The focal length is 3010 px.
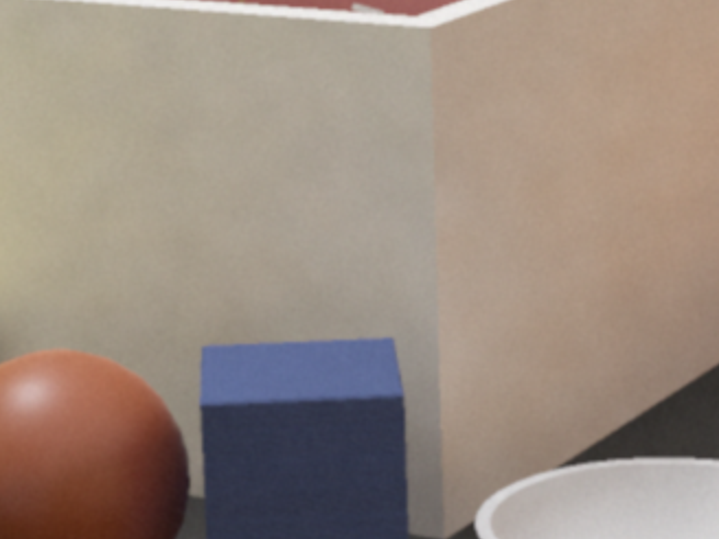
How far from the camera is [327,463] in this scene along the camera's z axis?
62.5cm

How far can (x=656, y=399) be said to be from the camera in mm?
787

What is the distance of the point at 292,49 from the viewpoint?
2.240ft

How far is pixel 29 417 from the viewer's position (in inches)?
24.92

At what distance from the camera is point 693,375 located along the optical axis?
806 mm

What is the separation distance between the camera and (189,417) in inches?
28.50
